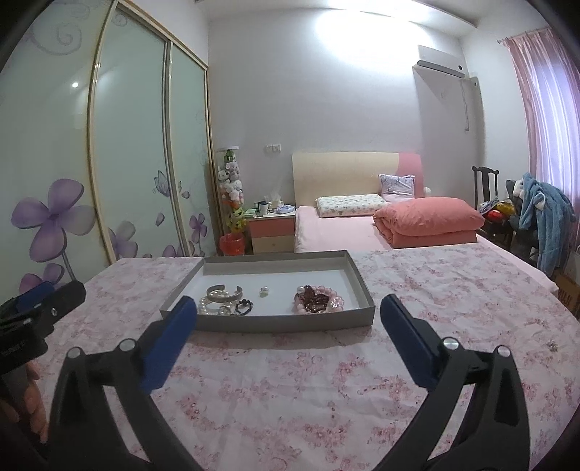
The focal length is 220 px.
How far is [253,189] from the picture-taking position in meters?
2.393

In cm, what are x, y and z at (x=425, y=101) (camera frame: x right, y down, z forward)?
(164.5, -162.0, 194.6)

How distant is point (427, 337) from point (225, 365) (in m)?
0.250

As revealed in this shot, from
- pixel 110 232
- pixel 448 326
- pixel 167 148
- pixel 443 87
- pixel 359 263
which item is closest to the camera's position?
pixel 448 326

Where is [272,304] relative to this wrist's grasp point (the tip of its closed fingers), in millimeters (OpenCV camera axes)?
(-29, 78, 235)

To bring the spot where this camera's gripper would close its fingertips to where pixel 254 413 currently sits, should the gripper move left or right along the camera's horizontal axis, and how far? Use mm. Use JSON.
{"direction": "left", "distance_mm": 36}

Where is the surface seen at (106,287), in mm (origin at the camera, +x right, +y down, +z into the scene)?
(-470, 132, 421)

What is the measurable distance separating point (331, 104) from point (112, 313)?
2.490m

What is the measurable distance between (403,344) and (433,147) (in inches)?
112.77

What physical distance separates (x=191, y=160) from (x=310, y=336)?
1976mm

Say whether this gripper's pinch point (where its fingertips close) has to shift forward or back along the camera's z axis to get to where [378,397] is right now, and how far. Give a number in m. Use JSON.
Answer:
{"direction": "forward", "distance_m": 0.045}

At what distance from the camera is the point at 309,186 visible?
2285 mm

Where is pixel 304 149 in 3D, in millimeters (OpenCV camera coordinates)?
(163, -922, 2241)

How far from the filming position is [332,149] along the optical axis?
7.295 ft

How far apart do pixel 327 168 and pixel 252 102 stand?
1100mm

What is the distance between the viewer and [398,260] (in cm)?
46.6

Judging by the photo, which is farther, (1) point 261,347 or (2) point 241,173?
(2) point 241,173

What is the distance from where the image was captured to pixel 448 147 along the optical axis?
6.851 ft

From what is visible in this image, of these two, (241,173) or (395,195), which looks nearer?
(395,195)

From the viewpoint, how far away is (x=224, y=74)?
198.6 cm

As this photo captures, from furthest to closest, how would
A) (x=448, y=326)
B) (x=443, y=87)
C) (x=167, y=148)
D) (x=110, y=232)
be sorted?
(x=443, y=87) → (x=167, y=148) → (x=110, y=232) → (x=448, y=326)

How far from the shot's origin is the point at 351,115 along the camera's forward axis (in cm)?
209.4

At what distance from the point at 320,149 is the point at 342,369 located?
7.542ft

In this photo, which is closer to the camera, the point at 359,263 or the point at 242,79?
the point at 359,263

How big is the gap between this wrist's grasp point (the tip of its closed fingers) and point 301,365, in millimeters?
159

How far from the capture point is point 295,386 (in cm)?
20.6

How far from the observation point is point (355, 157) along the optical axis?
2.173m
